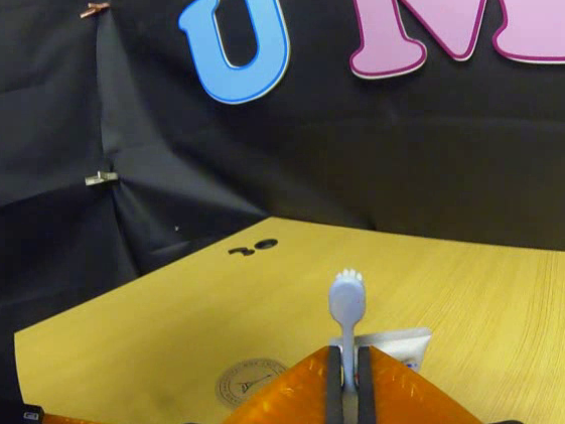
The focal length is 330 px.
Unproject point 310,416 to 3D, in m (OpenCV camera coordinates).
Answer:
(0.005, 0.075, 0.085)

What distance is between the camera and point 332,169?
1.851 feet

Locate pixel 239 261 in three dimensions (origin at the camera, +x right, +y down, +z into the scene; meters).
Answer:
(-0.090, 0.112, 0.649)

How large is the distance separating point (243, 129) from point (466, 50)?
0.468 m

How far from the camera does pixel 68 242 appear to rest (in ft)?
3.024

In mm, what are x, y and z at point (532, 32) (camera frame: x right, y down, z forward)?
(273, -240, 234)

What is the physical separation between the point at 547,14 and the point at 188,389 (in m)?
0.640

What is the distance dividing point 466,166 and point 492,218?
0.100 m

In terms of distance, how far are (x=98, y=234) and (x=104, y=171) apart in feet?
0.753

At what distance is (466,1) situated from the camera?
267 millimetres

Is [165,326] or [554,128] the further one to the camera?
[165,326]

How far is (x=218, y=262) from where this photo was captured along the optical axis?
26.32 inches

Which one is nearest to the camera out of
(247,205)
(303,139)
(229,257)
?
(303,139)

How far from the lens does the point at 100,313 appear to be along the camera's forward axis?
55.2cm

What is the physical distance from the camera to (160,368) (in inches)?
14.07

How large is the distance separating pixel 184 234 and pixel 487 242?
0.769 metres

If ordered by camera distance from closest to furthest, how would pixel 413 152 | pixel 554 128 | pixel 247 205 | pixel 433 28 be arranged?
1. pixel 554 128
2. pixel 433 28
3. pixel 413 152
4. pixel 247 205

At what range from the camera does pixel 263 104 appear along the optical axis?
0.585 metres

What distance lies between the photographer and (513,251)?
1.297 ft

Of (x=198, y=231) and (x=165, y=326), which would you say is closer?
(x=165, y=326)

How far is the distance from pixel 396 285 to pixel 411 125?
25.8cm

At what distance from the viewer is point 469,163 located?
1.265 ft

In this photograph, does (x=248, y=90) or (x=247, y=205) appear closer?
(x=248, y=90)
